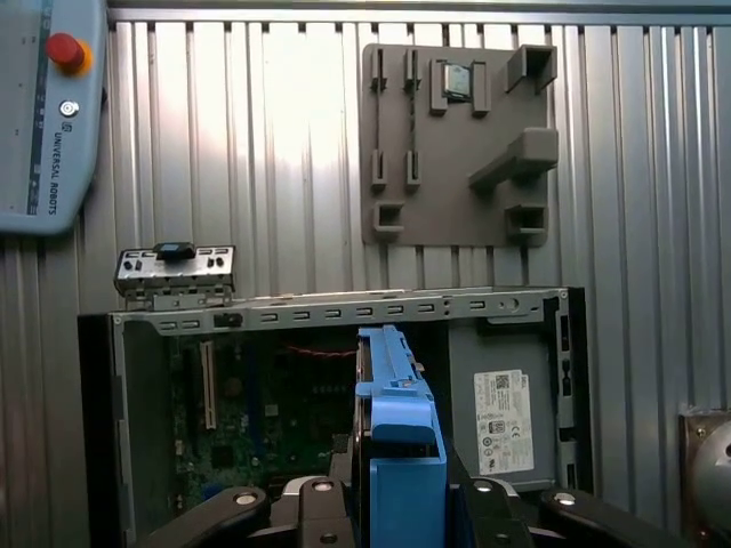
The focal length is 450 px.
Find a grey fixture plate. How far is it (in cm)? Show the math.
Position in the image: (457, 150)
Edges: (457, 245), (459, 47)
Span in pixels = √((459 − 457)² + (245 − 47)²) = 198 px
Physical span ≈ 21.7 cm
Distance = focal length × physical span ÷ span in pixels = 450 × 21.7 ÷ 198 = 49.3 cm
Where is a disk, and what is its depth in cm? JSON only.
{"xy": [400, 446], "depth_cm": 11.7}
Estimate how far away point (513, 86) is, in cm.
49.0
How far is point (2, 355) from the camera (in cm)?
46.1
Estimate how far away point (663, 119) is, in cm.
52.4
